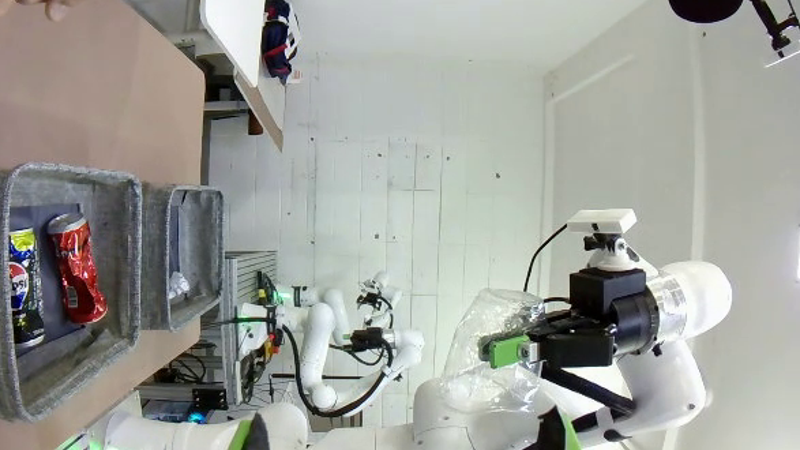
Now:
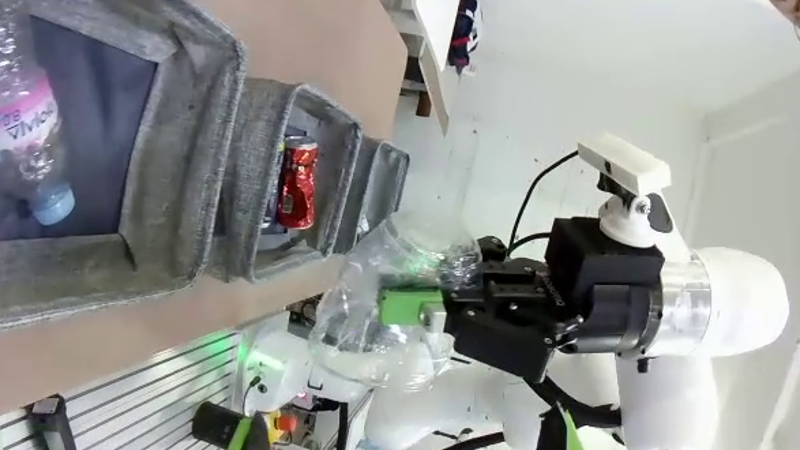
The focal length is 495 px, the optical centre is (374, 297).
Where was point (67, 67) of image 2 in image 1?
out of view
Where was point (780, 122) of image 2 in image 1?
[625, 62]
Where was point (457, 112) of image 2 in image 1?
[289, 123]
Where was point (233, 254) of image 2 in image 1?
[1, 394]
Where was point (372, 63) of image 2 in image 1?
[158, 100]
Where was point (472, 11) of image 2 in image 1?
[285, 16]
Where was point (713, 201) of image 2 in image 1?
[568, 155]
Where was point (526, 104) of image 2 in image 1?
[359, 100]
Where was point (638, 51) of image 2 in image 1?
[465, 22]
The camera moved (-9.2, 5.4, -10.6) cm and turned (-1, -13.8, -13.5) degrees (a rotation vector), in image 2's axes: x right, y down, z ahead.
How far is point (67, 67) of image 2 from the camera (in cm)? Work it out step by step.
Same point in image 1: out of view, so can't triangulate
Depth by eye ≈ 28.1 cm
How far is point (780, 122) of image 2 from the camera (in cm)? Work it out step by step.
Same point in image 1: (625, 62)
Lens distortion: too large to triangulate
Depth by eye ≈ 191.8 cm
